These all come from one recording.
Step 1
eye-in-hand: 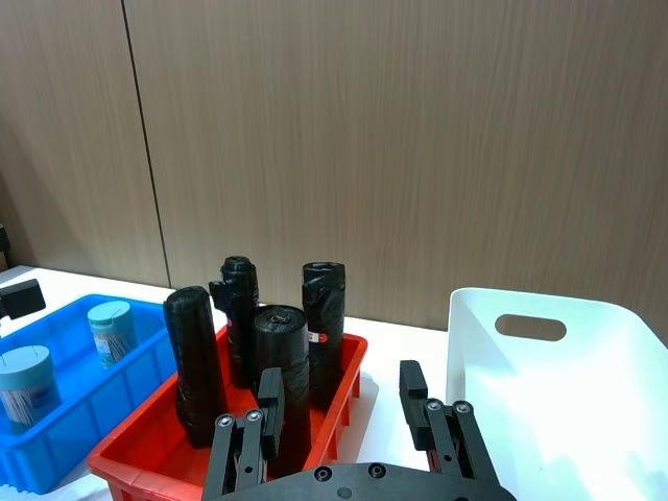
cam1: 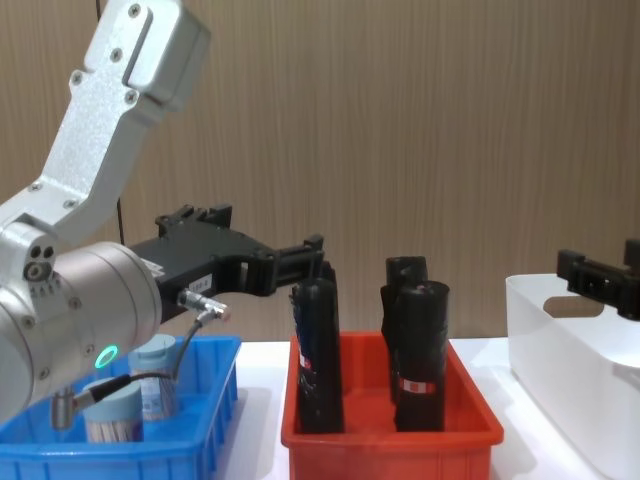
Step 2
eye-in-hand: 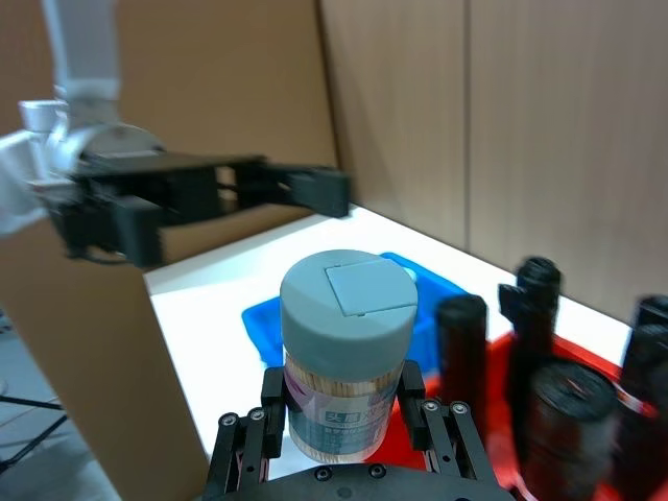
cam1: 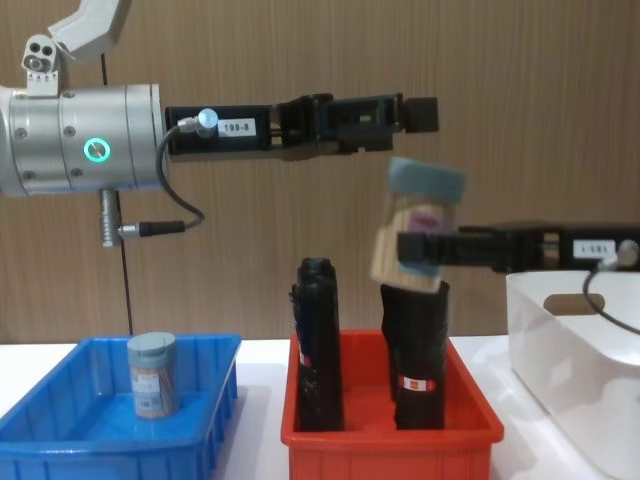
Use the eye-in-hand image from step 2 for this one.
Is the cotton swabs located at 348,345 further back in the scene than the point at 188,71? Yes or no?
no

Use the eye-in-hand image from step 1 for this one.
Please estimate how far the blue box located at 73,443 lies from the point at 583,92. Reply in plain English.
Approximately 64.6 cm.

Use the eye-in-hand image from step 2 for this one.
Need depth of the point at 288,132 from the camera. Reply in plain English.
Maybe 89.1 cm.

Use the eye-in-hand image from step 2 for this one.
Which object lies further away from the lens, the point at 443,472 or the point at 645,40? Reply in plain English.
The farther one is the point at 645,40.

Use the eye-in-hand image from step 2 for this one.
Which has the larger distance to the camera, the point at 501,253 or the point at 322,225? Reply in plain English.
The point at 322,225, by depth.

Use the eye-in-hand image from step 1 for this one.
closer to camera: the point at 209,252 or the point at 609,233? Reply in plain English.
It looks like the point at 609,233 is nearer.

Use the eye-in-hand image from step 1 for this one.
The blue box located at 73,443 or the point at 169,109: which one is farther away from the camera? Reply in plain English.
The farther one is the point at 169,109.

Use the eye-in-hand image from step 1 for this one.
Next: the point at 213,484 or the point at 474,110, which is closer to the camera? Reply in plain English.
The point at 213,484, by the look of it.

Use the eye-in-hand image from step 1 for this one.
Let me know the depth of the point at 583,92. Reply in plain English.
46.3 cm or so.

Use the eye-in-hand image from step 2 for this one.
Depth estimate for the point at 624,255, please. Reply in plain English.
47.7 cm from the camera.

